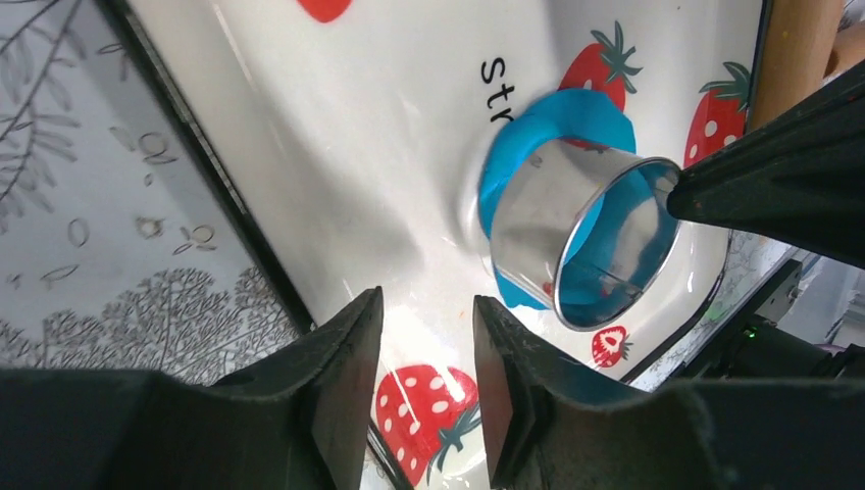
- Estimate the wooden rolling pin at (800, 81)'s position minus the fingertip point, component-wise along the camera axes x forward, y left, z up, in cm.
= (10.2, -21.4, 11.6)
